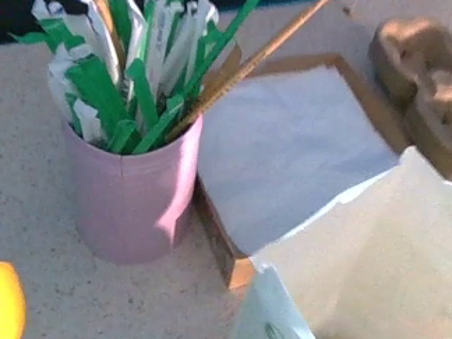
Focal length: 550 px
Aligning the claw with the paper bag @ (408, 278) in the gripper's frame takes 71 mm right and 173 mm down.
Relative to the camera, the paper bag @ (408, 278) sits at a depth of 326 mm.
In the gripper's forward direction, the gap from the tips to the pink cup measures 254 mm.
